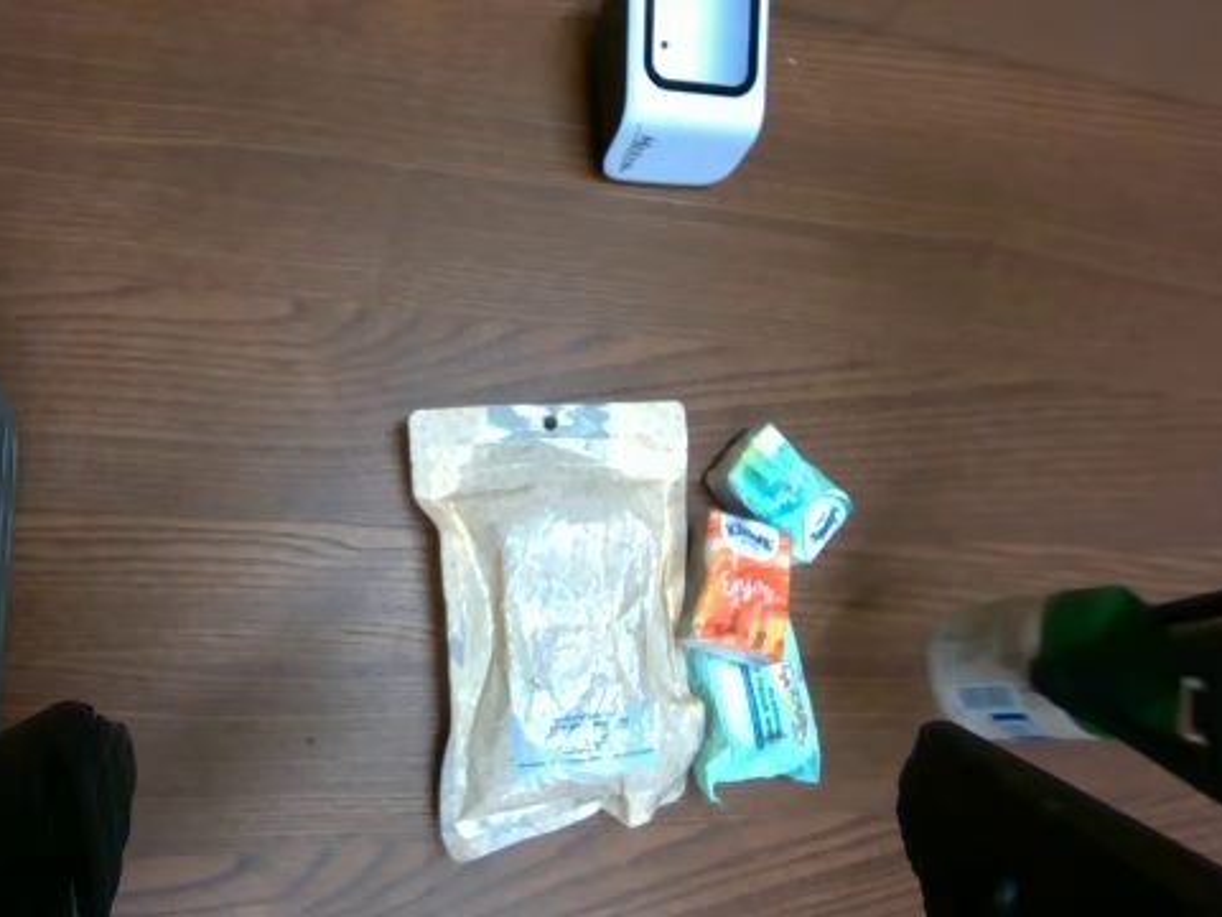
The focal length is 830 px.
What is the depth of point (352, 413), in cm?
45.2
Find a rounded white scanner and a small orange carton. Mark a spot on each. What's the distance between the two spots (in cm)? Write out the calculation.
Rounded white scanner: at (683, 49), depth ≈ 46.7 cm
Small orange carton: at (744, 615), depth ≈ 43.7 cm
Offset in the image plane ≈ 31.6 cm
Depth offset = 46.7 - 43.7 = 3.0 cm
Distance = sqrt(offset in the image plane^2 + depth offset^2) = sqrt(31.6^2 + 3.0^2) = 31.7 cm
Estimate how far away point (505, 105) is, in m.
0.51
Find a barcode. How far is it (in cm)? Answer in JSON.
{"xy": [976, 696], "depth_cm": 39.2}
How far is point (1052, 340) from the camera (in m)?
0.60
